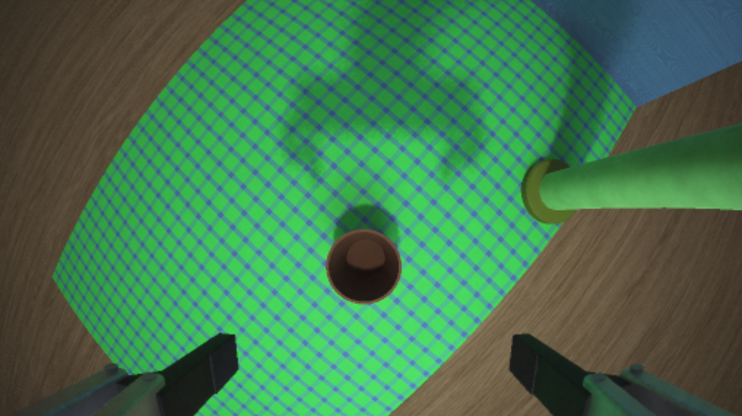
### What is the depth value of the cup near (364, 266)?
Approximately 0.435 m.

### By how much, and which way, is the cup near (364, 266) off to the side of the gripper?
About 0.012 m left, I think.

### Suppose you drive the end effector forward by 0.71 m. Would you still come up short of the surface at (522, 175)? Reply YES or NO.
NO

### How far should you strafe to line up with the surface at (482, 310)?
For the surface at (482, 310): 0.148 m right.

### The gripper needs to line up with the surface at (522, 175); what side-to-side move does that take?
It's 0.205 m right.

### How much more forward travel do the fingers need to be level with the surface at (482, 310)?
That'd be 0.315 m.

### Determine the vertical component, in the gripper camera image, of the surface at (418, 359)'s offset from the gripper's pointing line.
Offset is 0.138 m down.

